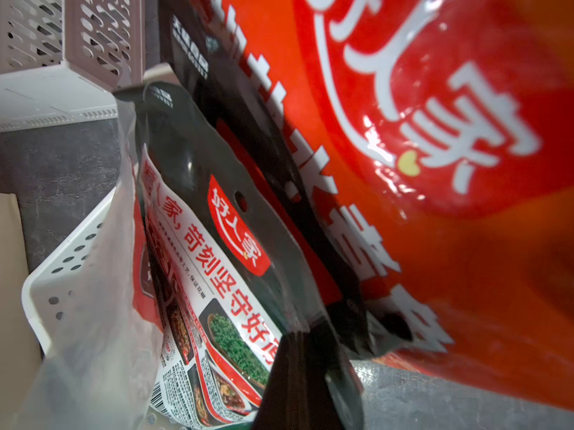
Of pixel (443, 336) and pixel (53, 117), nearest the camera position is pixel (443, 336).
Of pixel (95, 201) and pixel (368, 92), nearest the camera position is pixel (368, 92).
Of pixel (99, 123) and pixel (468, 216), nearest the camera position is pixel (468, 216).
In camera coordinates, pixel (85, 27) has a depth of 22.1 centimeters.
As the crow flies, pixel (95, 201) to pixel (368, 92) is 35.0 centimeters.
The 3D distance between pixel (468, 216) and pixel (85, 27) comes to 32.3 centimeters.
